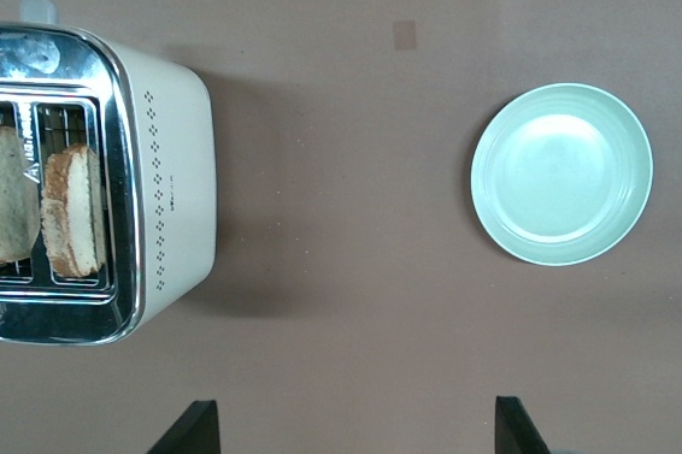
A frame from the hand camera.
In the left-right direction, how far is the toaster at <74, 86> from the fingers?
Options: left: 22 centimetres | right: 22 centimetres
left: 22 centimetres

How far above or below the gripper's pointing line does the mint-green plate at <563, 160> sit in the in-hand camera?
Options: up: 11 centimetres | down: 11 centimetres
up: 11 centimetres

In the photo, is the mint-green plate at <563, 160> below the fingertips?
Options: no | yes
no

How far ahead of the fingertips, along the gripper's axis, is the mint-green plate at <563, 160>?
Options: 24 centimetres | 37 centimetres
37 centimetres

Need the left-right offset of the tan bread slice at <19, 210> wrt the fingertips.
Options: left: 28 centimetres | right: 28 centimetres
left: 28 centimetres

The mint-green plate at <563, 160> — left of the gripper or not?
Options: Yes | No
No

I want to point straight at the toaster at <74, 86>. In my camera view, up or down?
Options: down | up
up

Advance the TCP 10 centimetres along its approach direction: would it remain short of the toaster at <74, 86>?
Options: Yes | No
Yes

